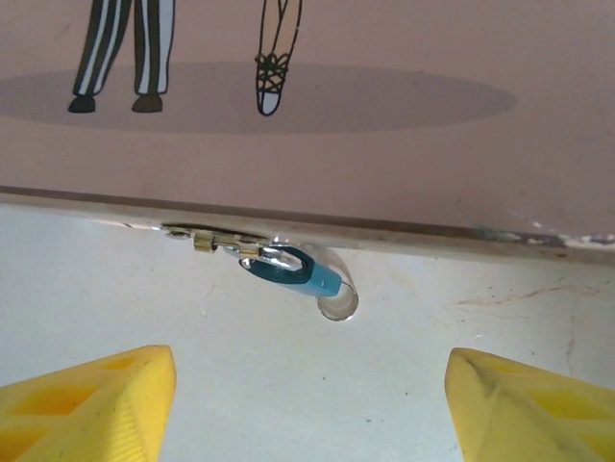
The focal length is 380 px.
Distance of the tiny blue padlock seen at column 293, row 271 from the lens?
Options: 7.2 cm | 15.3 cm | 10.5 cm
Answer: 10.5 cm
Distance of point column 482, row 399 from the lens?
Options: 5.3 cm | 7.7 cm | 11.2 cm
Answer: 7.7 cm
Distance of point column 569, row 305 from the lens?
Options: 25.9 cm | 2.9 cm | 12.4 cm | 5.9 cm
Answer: 12.4 cm
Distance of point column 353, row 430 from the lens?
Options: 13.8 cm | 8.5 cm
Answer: 13.8 cm
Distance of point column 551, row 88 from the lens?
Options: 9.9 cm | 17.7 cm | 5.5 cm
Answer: 5.5 cm
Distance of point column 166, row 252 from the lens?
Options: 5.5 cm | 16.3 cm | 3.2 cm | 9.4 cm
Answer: 16.3 cm
